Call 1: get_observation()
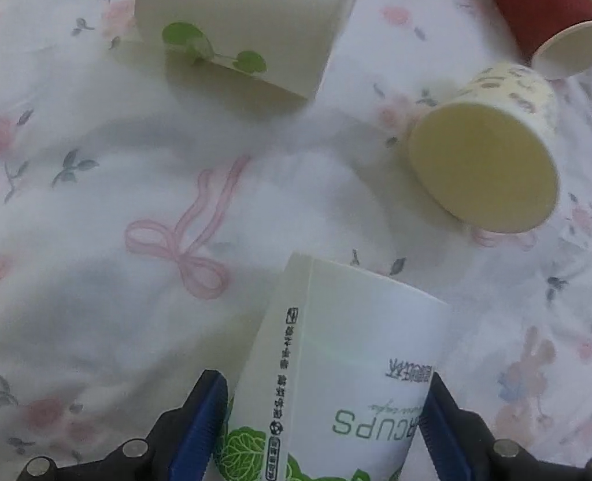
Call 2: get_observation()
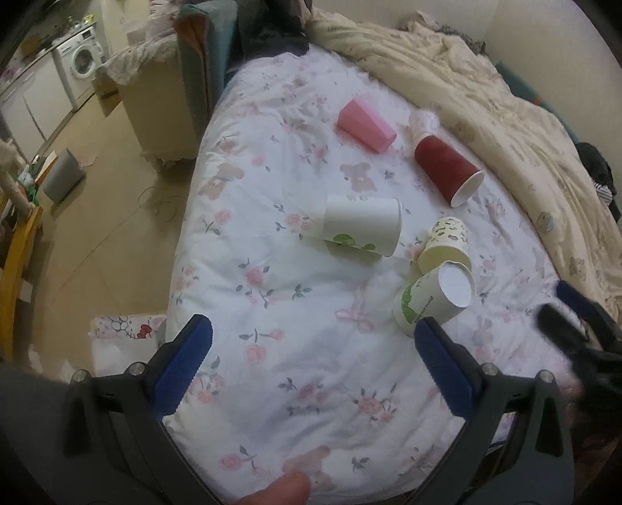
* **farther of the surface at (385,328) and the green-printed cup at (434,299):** surface at (385,328)
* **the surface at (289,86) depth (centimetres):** 42.4
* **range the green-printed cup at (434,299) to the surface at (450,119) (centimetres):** 48.1
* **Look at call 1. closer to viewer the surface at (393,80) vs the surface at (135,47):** surface at (135,47)
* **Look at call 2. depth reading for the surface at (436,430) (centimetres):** 18.6
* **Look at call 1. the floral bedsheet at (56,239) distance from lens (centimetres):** 12.4
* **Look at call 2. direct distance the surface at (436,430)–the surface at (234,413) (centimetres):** 22.1
